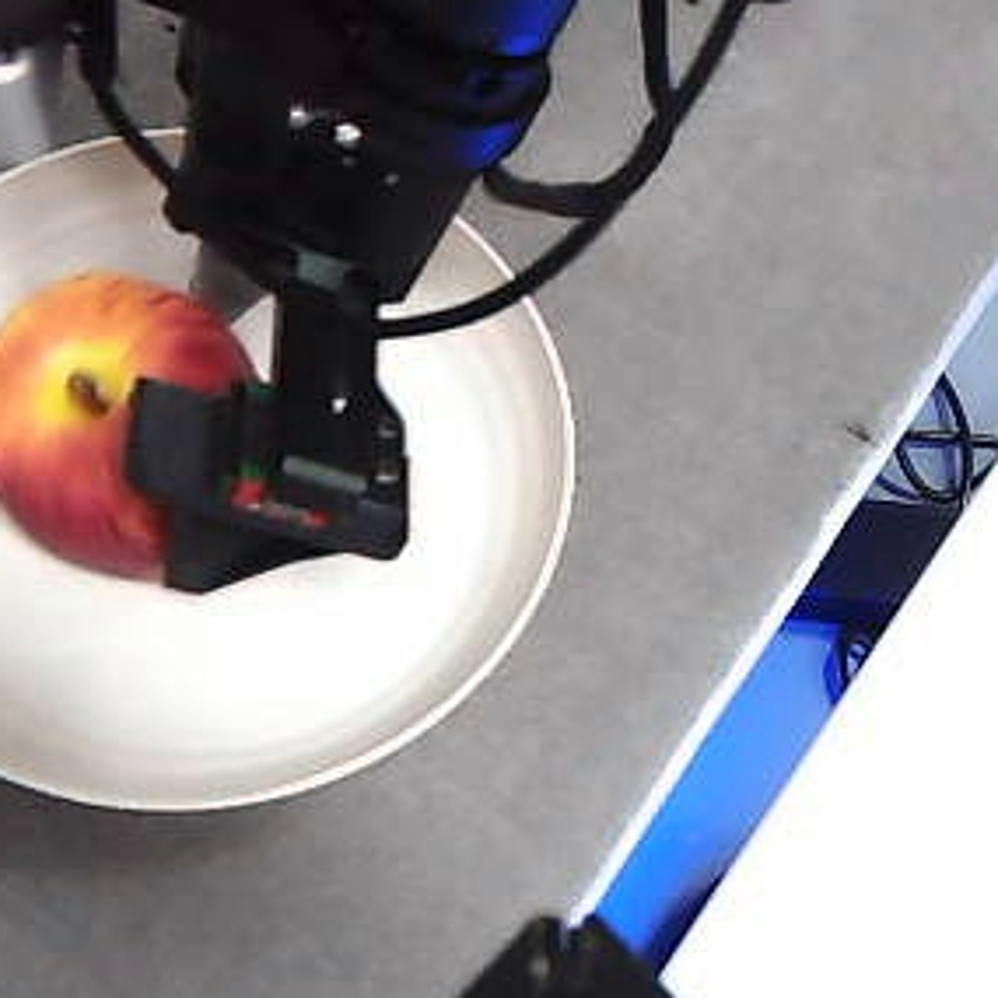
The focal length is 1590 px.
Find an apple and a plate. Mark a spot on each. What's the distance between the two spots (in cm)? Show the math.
Apple: at (68, 418), depth ≈ 37.9 cm
Plate: at (19, 698), depth ≈ 40.5 cm
Difference across the image ≈ 7.1 cm
Depth difference = 40.5 - 37.9 = 2.6 cm
Distance = √(difference across the image² + depth difference²) = √(7.1² + 2.6²) = 7.6 cm
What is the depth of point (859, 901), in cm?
41.8
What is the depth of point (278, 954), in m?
0.396
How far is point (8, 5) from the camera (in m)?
0.293
